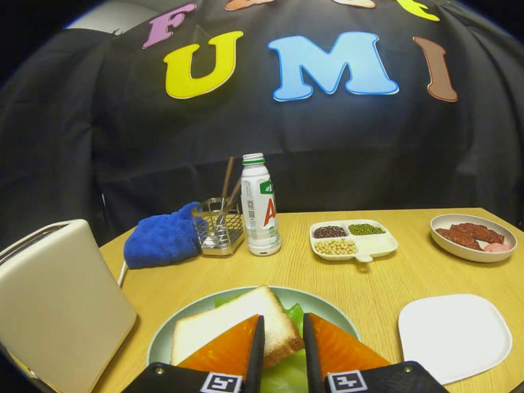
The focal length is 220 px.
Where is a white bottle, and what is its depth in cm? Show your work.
Position in the image: (259, 205)
Edges: (241, 207), (274, 202)
Size in pixels = √((274 − 241)² + (207 − 202)²) = 33 px
Real size ≈ 6.1 cm
Depth = focal length × real size ÷ size in pixels = 220 × 6.1 ÷ 33 = 40.7 cm
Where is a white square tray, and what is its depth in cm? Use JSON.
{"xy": [455, 339], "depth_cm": 16.2}
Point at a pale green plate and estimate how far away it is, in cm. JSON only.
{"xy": [335, 315], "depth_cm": 22.0}
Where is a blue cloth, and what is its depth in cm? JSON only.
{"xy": [163, 237], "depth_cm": 40.0}
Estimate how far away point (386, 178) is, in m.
0.590
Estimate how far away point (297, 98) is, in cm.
52.8
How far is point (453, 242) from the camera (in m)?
0.347
